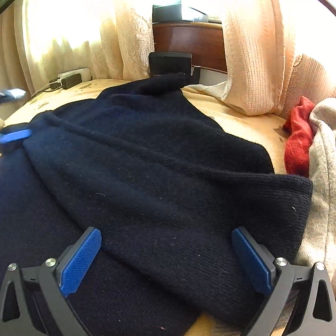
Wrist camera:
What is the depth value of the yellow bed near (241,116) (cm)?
24.7 cm
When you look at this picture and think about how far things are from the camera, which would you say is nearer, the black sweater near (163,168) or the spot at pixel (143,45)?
the black sweater near (163,168)
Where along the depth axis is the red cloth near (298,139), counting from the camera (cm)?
13.6 cm
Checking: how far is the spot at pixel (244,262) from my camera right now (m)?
0.080 m
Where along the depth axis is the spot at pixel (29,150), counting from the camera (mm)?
172 mm
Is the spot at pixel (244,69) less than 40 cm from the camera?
yes
